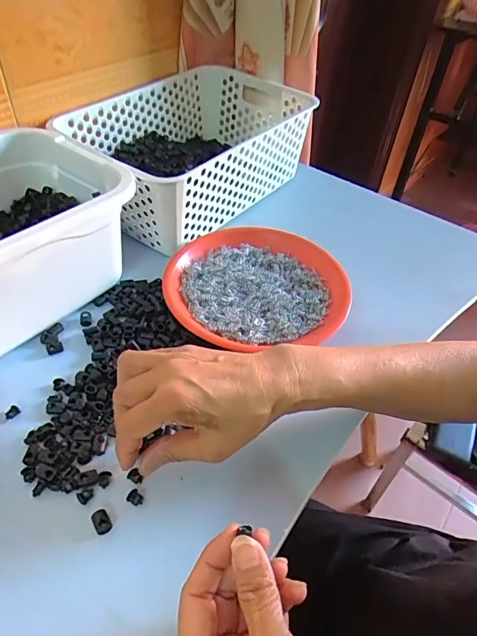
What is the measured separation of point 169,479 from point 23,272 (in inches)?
8.29

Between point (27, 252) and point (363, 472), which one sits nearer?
point (27, 252)

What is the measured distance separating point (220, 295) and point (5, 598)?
1.001ft

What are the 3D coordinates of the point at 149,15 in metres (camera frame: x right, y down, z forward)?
(-0.113, -0.383, 0.566)

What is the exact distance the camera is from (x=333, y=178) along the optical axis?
667mm

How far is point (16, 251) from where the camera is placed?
1.139 ft

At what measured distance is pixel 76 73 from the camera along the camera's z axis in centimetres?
53.0

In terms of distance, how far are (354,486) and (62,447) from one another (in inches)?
34.06

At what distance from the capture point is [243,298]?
0.476 metres

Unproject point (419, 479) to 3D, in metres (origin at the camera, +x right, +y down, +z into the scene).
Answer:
(0.389, 0.346, 0.959)

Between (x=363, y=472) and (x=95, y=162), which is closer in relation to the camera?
(x=95, y=162)

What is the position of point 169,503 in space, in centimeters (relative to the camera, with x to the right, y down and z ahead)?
(-5.0, 13.6, 32.8)

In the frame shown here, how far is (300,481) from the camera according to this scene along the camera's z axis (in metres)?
0.350

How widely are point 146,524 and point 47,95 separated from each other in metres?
0.469

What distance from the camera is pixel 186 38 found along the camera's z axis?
0.611 metres

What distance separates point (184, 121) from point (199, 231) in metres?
0.238

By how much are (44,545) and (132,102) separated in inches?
20.65

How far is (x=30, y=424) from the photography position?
36.4 cm

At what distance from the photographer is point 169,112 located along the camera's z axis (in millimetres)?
644

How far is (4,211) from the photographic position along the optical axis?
0.502m

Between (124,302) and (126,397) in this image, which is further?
(124,302)

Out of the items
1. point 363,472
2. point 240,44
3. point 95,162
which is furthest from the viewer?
point 363,472

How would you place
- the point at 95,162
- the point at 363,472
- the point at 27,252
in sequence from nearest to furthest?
the point at 27,252 → the point at 95,162 → the point at 363,472
